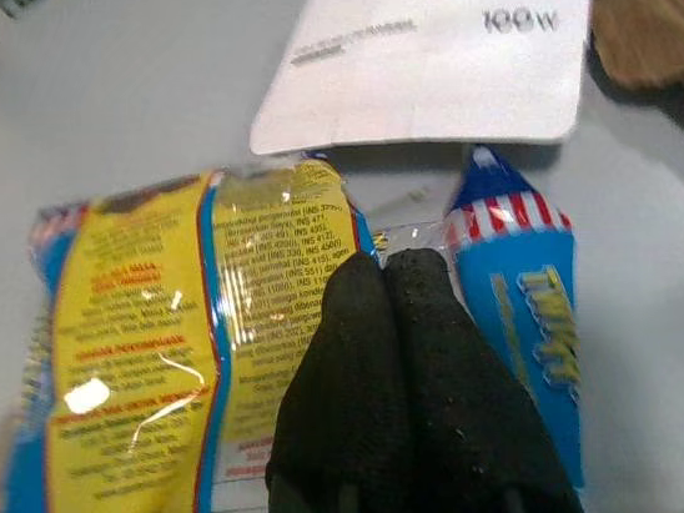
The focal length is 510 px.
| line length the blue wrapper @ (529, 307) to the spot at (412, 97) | 7 cm. |
